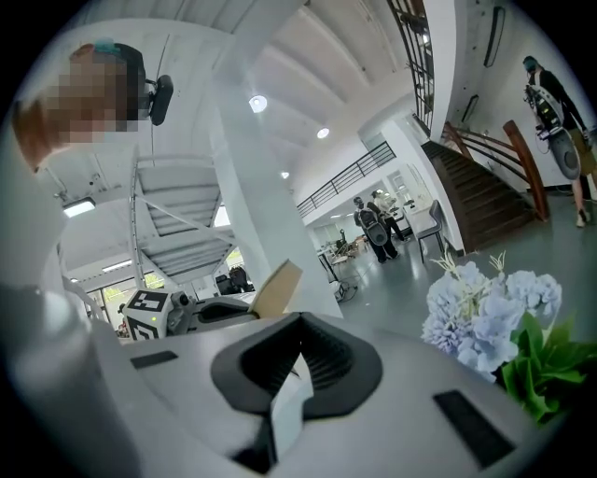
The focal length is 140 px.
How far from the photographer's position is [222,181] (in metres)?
0.601

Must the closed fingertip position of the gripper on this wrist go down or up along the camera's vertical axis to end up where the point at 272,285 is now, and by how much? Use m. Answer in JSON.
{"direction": "down", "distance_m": 0.024}

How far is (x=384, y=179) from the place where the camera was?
4314mm

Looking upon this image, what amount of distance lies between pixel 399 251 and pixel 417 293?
73.66 inches

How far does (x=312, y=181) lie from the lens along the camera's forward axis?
5953mm

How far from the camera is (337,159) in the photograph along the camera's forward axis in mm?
5175

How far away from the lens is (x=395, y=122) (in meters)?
1.412

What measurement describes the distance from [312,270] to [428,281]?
67.69 inches

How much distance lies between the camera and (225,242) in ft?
3.057

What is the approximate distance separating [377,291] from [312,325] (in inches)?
83.05

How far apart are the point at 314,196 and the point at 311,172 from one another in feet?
3.581

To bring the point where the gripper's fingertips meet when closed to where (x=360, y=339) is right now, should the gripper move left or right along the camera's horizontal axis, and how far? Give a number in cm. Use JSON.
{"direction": "right", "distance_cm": 3.7}

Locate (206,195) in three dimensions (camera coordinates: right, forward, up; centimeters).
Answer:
(-73.5, 96.1, 35.6)

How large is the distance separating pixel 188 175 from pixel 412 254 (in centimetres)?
337.8

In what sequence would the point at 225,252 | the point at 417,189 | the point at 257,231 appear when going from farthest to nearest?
the point at 417,189 > the point at 225,252 > the point at 257,231

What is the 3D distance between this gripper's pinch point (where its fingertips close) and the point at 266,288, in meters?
0.129

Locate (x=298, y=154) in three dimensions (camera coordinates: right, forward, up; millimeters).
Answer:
(-92, 5618, 3795)

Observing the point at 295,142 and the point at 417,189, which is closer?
the point at 417,189

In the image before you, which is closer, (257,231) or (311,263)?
(257,231)

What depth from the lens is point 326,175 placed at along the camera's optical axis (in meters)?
5.577

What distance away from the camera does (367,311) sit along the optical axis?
4.762 feet

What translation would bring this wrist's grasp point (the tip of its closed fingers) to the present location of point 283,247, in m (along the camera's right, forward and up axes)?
(-0.057, 0.416, 0.027)

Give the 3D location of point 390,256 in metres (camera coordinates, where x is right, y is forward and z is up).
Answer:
(1.934, 2.710, -0.331)

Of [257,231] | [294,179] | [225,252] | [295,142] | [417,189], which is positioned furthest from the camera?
[294,179]

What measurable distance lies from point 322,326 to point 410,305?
167.5 cm

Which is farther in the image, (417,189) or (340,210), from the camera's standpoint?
(340,210)

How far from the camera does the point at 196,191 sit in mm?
865
